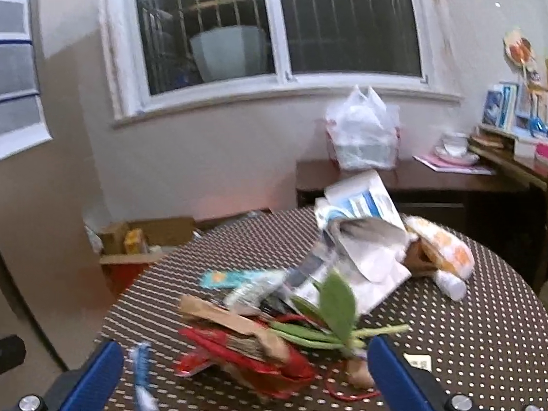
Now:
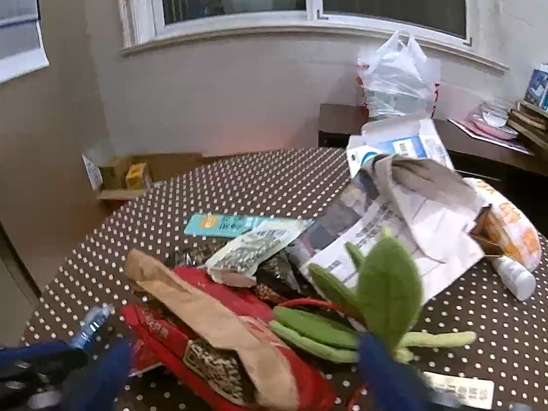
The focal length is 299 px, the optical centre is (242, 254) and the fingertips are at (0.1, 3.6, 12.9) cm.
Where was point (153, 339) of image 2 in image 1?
[205, 340]
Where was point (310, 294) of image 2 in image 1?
[293, 313]
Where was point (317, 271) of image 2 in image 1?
[296, 299]
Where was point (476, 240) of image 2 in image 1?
[406, 264]
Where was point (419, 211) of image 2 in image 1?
[363, 252]
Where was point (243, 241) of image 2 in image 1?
[247, 287]
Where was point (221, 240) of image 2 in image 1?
[229, 289]
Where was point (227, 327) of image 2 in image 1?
[248, 326]
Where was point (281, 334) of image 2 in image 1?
[278, 334]
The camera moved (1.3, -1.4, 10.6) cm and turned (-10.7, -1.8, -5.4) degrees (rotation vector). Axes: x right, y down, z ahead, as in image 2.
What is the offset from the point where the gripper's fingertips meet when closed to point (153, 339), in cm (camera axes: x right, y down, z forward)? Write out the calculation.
Same point in image 1: (205, 340)
Lens distortion: small
Corrected for the turn = (205, 340) rotated by (10.7, 1.8, 5.4) degrees = (211, 279)
Disparity in y = 279 - 339 = -60 px
Pixels from centre = 279 - 254 = 25 px
Depth = (focal length · move down - pixels from centre · move ahead) / disparity = (299 · (-1.4) - 25 · 10.6) / (-60) = (-418.6 - 265) / (-60) = -683.6 / (-60) = 11.4 cm
Right of the camera ≈ -3.6 cm
Down from the camera ≈ 3.4 cm
From the fingertips = (right, down, depth) - fingertips = (-3.6, 3.4, 11.4) - (0.1, 3.6, 12.9) = (-3.7, -0.2, -1.5) cm
Between the fingers? maybe
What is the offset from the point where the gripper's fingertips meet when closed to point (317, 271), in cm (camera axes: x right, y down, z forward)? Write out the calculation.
Same point in image 1: (296, 299)
Lens distortion: small
Corrected for the turn = (296, 299) rotated by (10.7, 1.8, 5.4) degrees = (303, 248)
Disparity in y = 248 - 271 = -23 px
Pixels from centre = 248 - 254 = -6 px
Depth = (focal length · move down - pixels from centre · move ahead) / disparity = (299 · (-1.4) - (-6) · 10.6) / (-23) = (-418.6 - (-63.6)) / (-23) = -355 / (-23) = 15.4 cm
Right of the camera = (x - centre x) · depth / focal length = (317 - 242) · 15.4 / 299 = 3.9 cm
Down from the camera = (y - centre y) · depth / focal length = (271 - 254) · 15.4 / 299 = 0.9 cm
From the fingertips = (right, down, depth) - fingertips = (3.9, 0.9, 15.4) - (0.1, 3.6, 12.9) = (3.8, -2.7, 2.5) cm
Between the fingers? no
